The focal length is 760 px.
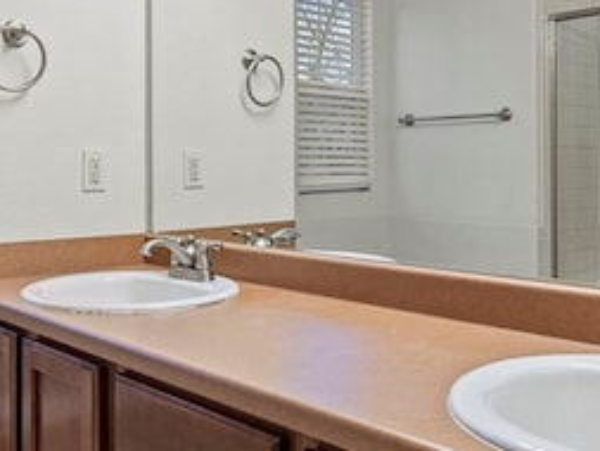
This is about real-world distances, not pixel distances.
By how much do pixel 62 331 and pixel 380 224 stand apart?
2.37 ft

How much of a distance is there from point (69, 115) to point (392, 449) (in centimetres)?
155

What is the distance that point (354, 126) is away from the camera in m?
1.80

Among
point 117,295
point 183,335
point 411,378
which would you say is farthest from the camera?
point 117,295

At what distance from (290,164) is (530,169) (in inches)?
27.0

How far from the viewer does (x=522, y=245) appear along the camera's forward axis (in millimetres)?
1461

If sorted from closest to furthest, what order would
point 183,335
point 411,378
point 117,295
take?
point 411,378 → point 183,335 → point 117,295

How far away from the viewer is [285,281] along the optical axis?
1.95 meters

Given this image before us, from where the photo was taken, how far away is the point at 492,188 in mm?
1521

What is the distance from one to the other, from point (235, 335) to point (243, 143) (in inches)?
33.6

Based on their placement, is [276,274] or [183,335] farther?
[276,274]

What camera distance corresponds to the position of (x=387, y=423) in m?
0.92

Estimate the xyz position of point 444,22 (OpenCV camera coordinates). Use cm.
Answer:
(30, -43, 157)

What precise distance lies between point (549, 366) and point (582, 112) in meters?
0.49

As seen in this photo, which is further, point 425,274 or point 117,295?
point 117,295

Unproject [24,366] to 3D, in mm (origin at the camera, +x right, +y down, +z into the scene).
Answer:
(-595, 300, 1638)

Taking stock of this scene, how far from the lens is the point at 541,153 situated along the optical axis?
144 centimetres

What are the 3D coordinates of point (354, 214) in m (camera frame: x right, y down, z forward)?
(0.13, -0.03, 1.80)

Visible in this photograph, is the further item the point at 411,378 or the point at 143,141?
the point at 143,141

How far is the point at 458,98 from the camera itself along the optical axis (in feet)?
5.13

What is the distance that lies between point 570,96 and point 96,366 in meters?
1.00

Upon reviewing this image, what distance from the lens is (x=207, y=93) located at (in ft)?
7.17

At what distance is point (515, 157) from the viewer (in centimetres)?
149
